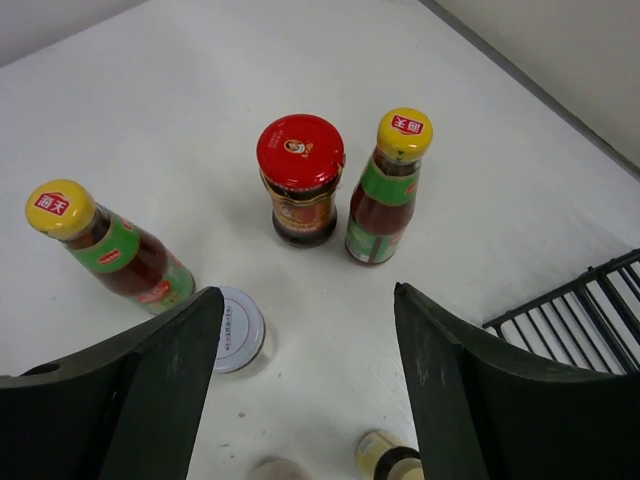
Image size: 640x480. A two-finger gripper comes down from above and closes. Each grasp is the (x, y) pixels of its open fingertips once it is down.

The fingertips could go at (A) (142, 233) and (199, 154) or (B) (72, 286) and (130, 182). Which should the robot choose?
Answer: B

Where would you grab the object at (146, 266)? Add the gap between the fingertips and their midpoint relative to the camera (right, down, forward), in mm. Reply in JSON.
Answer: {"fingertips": [[56, 267], [124, 199]], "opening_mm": 55, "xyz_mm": [-141, -7, 240]}

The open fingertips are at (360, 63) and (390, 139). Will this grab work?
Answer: No

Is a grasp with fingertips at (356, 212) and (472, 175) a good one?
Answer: No

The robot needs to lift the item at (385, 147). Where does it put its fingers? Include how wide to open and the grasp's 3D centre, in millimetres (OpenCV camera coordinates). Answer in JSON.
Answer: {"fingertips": [[354, 153], [436, 176]], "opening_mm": 55, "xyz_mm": [48, -51, 258]}

